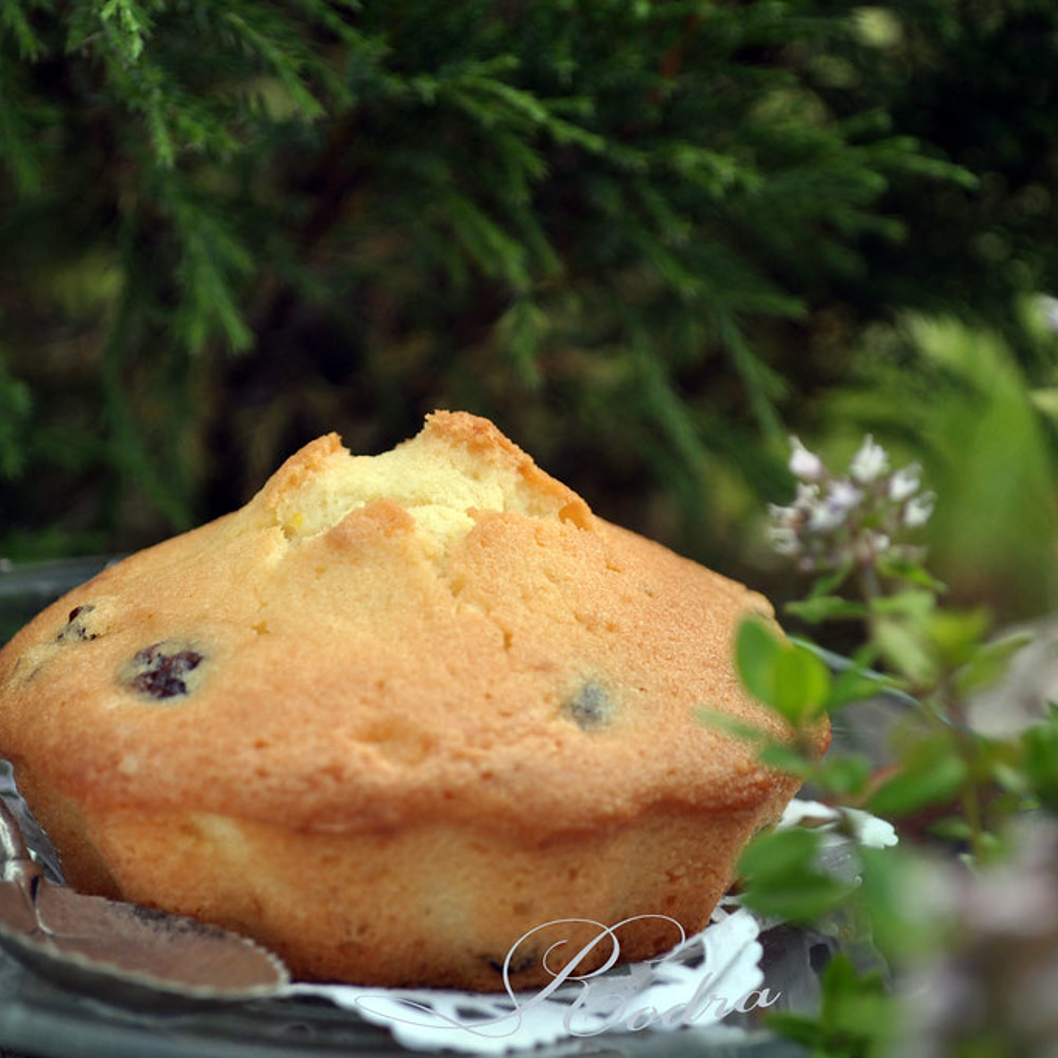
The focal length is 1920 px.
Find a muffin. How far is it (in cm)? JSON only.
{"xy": [400, 724], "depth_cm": 19.5}
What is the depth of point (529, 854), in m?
0.194
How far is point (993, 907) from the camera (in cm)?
13.2
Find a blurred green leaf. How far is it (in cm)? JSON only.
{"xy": [788, 876], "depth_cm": 15.3}
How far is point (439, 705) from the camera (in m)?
0.197
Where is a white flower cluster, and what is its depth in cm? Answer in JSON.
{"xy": [850, 511], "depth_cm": 18.0}
